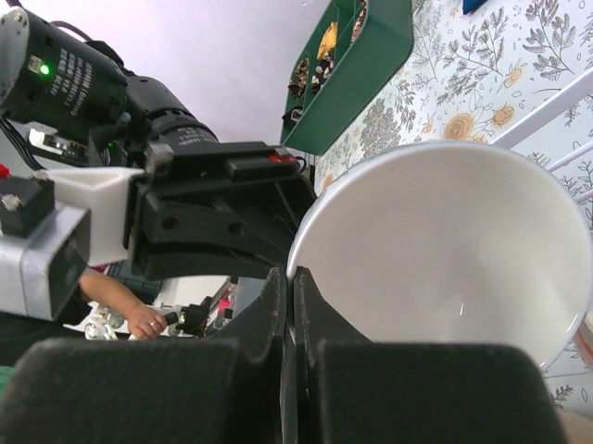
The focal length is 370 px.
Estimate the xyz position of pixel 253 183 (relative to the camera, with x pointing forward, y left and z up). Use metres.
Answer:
(0.204, 0.024, 0.024)

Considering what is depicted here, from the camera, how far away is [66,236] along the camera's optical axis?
6.00 inches

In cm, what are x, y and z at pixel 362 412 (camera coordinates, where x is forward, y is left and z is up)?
(3.0, -0.6, -1.6)

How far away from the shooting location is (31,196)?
142 millimetres

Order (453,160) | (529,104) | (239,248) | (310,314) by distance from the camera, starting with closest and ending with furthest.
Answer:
(310,314), (453,160), (239,248), (529,104)

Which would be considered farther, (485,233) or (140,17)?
(140,17)

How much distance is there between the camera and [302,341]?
7.4cm

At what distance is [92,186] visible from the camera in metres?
0.169

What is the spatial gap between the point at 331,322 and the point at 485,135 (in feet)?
1.044

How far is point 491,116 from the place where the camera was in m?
0.335

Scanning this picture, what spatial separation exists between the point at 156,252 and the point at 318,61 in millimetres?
574

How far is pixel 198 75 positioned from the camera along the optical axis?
841mm

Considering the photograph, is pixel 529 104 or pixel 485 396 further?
pixel 529 104

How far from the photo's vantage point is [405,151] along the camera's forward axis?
0.127m

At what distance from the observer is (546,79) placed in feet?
0.955

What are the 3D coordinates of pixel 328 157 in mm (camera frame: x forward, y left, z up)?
(687, -60, 129)

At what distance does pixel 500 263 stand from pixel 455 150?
2.36 inches

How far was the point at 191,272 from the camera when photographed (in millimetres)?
198

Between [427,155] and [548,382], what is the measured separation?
194 millimetres

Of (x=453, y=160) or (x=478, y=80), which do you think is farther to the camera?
(x=478, y=80)

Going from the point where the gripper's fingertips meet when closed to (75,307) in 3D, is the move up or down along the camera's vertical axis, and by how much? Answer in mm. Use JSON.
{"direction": "down", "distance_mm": 211}

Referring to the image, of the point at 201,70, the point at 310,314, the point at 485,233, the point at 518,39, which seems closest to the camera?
the point at 310,314

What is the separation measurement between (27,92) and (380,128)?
1.448 feet

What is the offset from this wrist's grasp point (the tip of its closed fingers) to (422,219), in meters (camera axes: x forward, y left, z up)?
(0.005, -0.055, 0.022)

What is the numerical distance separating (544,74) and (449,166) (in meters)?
0.240

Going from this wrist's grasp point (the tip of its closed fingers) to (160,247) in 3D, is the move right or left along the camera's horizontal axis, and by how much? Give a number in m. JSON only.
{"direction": "left", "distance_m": 0.068}

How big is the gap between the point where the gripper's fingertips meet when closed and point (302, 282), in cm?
3.1
